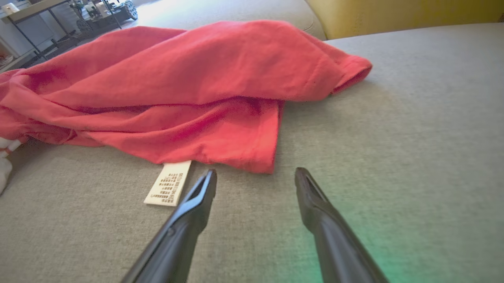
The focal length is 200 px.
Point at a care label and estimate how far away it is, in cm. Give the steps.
Pixel: (168, 184)
Edge pixels: (160, 205), (173, 163)
Span in the image = sqrt((173 - 160)**2 + (205 - 163)**2) = 44 px
Actual span ~ 3.6 cm
Depth = focal length * actual span / span in the image = 200 * 3.6 / 44 = 16.4 cm
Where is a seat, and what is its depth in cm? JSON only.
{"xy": [413, 138], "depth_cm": 15.6}
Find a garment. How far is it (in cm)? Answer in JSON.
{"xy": [197, 86], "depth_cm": 17.4}
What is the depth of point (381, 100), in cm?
19.0
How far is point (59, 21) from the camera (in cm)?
200.1
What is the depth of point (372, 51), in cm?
24.9
